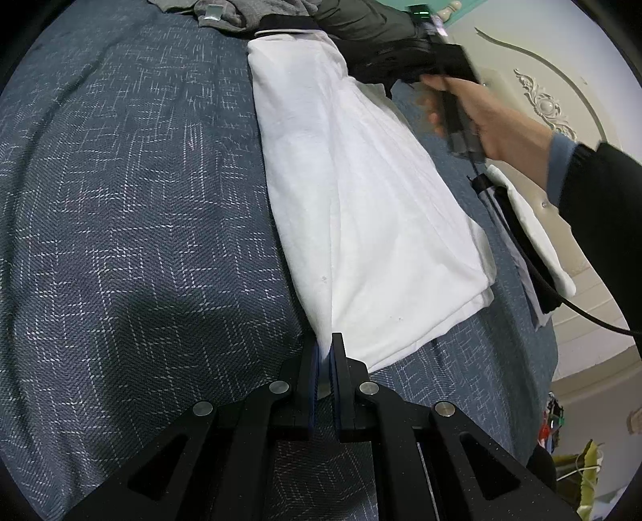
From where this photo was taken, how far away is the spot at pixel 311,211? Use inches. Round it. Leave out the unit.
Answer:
5
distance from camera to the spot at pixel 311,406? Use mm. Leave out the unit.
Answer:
75
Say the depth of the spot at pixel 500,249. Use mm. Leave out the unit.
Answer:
369
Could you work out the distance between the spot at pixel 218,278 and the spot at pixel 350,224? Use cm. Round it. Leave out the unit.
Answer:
9
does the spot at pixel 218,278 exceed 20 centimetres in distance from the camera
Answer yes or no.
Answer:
no
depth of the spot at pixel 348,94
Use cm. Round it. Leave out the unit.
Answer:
22
